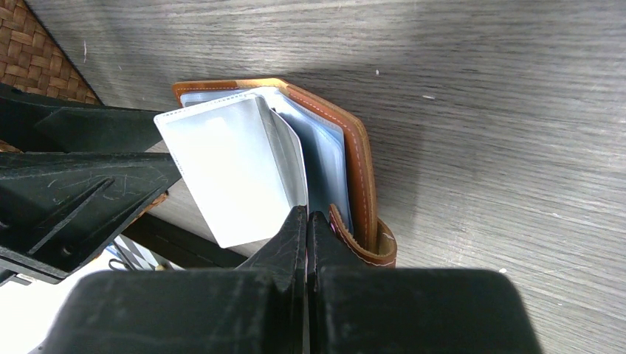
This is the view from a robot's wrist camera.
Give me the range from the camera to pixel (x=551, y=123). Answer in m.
0.102 m.

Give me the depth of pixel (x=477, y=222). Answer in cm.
14.0 cm.

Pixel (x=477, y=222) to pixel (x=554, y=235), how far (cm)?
2.8 cm.

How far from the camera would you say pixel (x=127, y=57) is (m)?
0.213 m.

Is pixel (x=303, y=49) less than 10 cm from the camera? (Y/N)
N.

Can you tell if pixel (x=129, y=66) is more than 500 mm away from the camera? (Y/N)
N.

